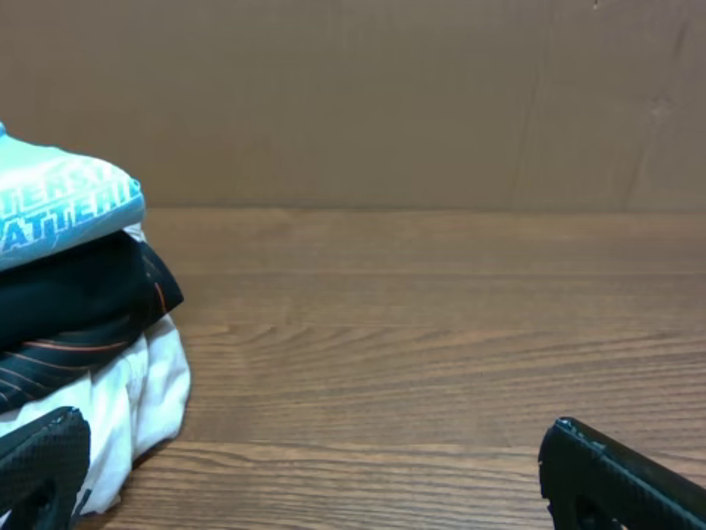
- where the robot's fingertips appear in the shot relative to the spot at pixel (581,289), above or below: below
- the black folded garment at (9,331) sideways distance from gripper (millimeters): left by 156
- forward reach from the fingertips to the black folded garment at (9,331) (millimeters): 130
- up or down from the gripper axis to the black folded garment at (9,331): down
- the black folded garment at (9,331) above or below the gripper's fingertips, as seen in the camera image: above
